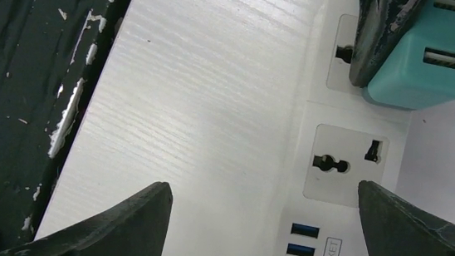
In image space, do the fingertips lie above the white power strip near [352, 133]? No.
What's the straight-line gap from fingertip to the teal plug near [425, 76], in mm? Around 75 millimetres, I'd say.
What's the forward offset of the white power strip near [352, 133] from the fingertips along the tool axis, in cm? Still 2.8 centimetres.
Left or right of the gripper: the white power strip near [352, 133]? Hmm, right.
